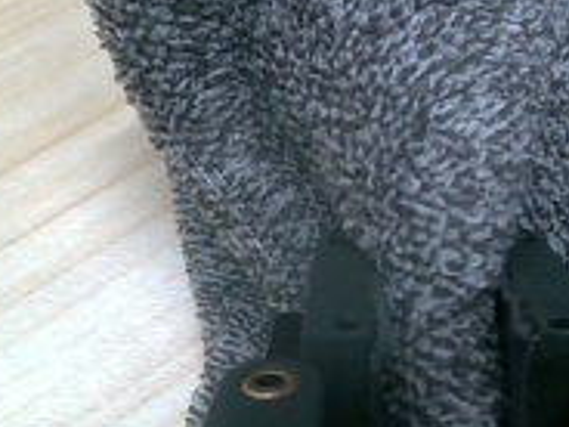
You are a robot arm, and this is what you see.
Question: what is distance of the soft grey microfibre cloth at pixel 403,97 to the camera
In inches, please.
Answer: roughly 3.4 inches

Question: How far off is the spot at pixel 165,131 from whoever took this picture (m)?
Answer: roughly 0.099 metres

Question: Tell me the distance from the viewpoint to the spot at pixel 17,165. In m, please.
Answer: roughly 0.140 metres

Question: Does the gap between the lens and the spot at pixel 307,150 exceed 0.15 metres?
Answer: no

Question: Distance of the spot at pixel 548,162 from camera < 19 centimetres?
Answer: yes

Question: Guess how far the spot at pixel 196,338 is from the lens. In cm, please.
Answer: roughly 13.0 centimetres

